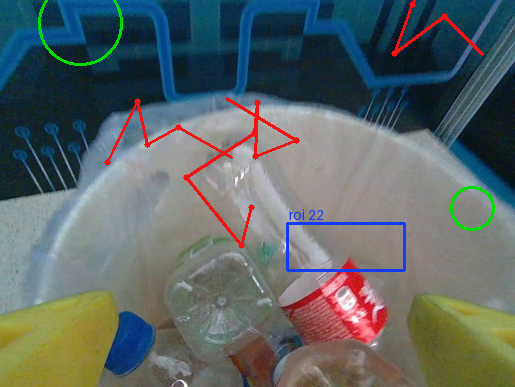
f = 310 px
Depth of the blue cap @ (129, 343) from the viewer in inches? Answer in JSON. {"answer_in": 7.1}
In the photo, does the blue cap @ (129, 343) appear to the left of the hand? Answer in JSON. {"answer": true}
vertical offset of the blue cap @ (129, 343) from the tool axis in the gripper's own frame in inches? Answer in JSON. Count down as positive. {"down_in": 3.4}
